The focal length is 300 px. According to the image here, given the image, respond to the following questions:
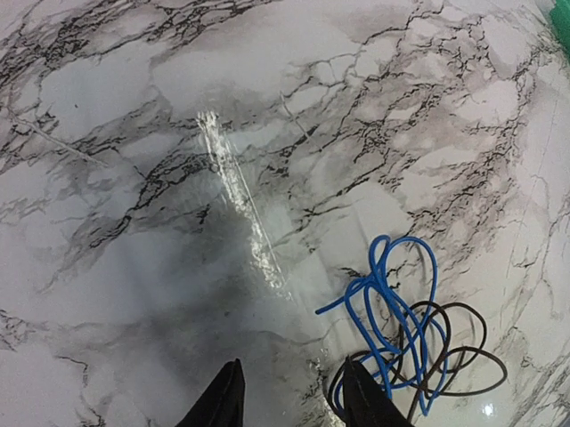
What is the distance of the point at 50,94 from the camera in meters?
0.098

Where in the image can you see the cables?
(385, 306)

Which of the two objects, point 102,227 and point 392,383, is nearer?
point 102,227

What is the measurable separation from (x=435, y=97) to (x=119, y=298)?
17.4cm

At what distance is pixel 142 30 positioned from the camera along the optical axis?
0.354ft

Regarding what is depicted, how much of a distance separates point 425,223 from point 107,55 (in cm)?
16.5

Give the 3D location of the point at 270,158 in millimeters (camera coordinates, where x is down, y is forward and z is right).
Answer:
(-24, 116, -8)

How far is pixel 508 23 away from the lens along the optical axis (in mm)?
161

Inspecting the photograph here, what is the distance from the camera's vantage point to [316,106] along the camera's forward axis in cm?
12.2

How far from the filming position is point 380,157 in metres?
0.126

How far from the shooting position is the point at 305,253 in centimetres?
11.7

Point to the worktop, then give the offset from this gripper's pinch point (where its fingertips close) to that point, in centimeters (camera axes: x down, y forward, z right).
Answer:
(134, 178), offset (-6.9, 1.2, -6.2)

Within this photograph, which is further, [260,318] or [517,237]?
[517,237]

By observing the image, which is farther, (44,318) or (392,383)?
(392,383)

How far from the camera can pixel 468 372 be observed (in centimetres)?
13.2

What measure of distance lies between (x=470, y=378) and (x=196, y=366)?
0.474 ft

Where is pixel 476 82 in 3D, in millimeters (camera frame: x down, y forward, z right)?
(-82, 144, 111)

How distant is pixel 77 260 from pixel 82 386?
0.185 feet

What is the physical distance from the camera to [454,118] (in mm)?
137
